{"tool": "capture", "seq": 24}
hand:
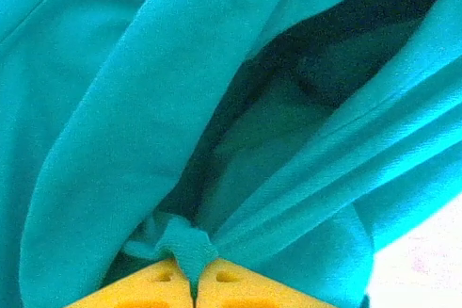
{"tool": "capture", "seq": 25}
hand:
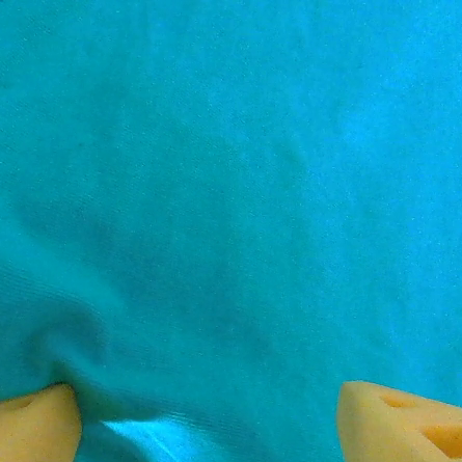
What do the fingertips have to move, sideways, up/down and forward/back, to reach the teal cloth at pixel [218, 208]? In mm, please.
right: 4 mm, up: 35 mm, forward: 34 mm
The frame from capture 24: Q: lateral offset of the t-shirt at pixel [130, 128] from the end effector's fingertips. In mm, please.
left: 17 mm
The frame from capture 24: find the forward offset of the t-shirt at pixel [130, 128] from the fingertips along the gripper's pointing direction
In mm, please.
24 mm
